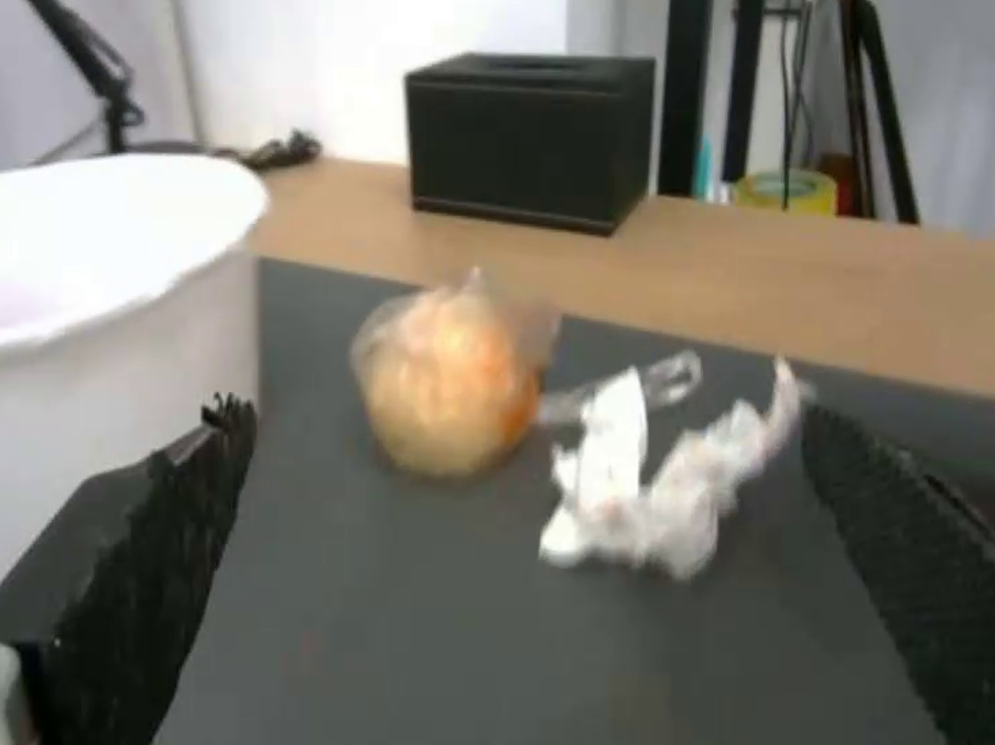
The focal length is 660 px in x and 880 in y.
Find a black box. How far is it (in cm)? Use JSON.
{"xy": [517, 137], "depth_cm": 54.4}
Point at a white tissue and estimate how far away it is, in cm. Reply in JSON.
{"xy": [608, 517], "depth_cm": 24.0}
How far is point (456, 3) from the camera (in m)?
0.671
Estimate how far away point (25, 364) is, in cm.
22.0
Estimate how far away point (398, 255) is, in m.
0.519
